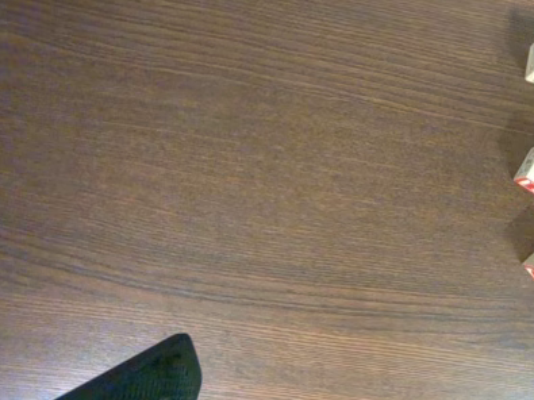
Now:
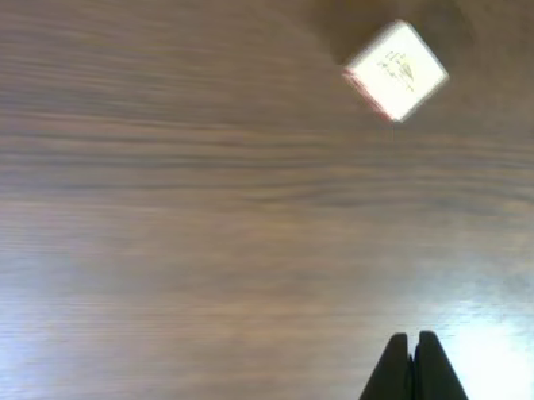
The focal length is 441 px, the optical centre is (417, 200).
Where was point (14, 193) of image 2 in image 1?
[341, 331]
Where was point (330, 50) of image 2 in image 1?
[516, 253]
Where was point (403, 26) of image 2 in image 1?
out of view
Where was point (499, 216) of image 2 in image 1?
out of view
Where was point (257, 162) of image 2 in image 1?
[470, 318]
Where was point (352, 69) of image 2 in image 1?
[533, 266]
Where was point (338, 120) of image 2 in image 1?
[518, 293]
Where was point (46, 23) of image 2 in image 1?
[374, 241]
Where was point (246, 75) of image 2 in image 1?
[468, 266]
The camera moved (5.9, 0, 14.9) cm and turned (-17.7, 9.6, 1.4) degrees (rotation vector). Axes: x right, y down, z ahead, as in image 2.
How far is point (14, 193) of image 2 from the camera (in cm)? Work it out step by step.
Match in image 1: (341, 331)
Lens distortion: too large to triangulate
Depth: about 18.5 cm
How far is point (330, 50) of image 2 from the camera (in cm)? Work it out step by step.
Match in image 1: (516, 253)
Lens distortion: small
Without the rotation = (516, 253) rotated by (17.7, -9.6, -1.4) degrees = (440, 114)
Shift in x = 440 - 330 = 110 px
Pixels from centre = 440 - 417 = 23 px
Depth = (focal length * move right - pixels from centre * move ahead) / shift = (441 * 5.9 - 23 * 14.9) / 110 = (2601.9 - 342.7) / 110 = 2259.2 / 110 = 20.5 cm
